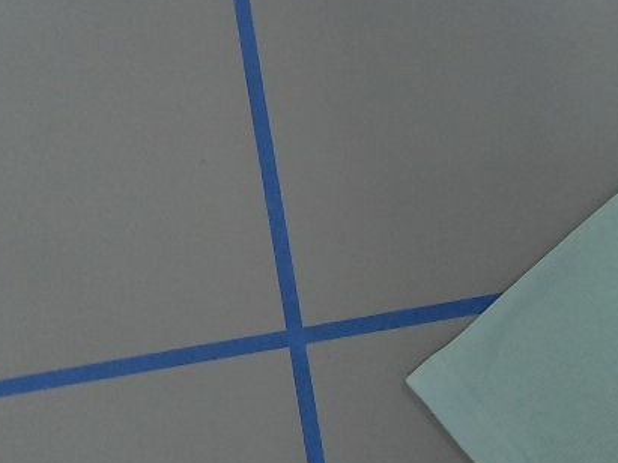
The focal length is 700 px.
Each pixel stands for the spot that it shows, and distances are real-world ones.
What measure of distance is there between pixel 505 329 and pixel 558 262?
51 mm

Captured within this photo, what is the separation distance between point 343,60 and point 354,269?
130mm

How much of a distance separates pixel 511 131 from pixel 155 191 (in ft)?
0.723

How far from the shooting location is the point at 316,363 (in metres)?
0.413

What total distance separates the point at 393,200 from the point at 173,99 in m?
0.149

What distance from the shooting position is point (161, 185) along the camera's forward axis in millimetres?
426

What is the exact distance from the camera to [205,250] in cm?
42.1

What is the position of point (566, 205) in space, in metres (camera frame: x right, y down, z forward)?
(0.154, -0.016, 0.423)

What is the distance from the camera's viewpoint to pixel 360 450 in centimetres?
40.6

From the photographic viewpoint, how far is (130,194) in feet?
1.397

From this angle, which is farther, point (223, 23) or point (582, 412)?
point (223, 23)

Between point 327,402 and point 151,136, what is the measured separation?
0.634ft

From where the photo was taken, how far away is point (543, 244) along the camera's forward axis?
42.0cm

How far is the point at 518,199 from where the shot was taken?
423mm

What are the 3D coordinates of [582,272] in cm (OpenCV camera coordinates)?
(16.1, 2.4, 41.6)

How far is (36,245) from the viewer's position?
0.423 m

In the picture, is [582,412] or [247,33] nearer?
[582,412]

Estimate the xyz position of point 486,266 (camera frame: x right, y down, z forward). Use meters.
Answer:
(0.105, 0.021, 0.419)

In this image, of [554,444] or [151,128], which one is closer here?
[554,444]

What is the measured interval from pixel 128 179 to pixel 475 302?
22.2 centimetres

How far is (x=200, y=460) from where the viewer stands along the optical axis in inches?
15.99
